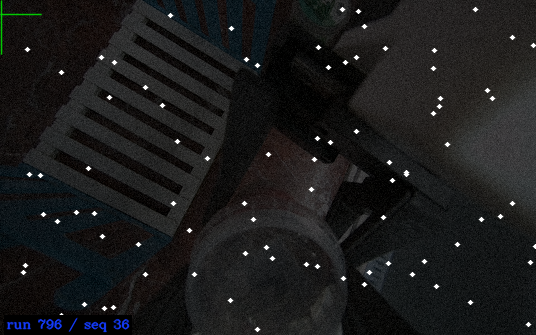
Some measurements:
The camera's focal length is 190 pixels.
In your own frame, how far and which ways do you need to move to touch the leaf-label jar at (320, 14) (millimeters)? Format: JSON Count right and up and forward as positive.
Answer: {"right_mm": 75, "up_mm": 147, "forward_mm": 262}
